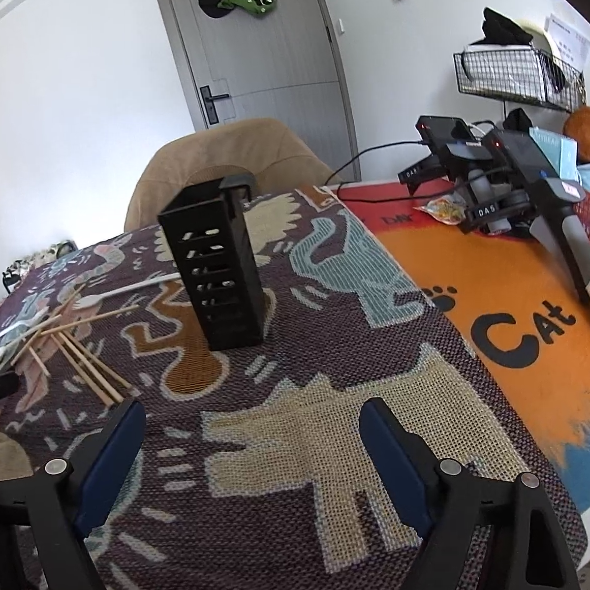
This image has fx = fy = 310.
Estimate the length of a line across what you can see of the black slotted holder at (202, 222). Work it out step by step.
Actual span ≈ 14.0 cm
Opposite edges: (205, 182), (217, 350)
Span in pixels = sqrt((217 - 205)^2 + (350 - 182)^2) = 168 px
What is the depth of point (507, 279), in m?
0.245
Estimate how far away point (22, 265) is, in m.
1.704
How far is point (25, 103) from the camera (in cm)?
121.5
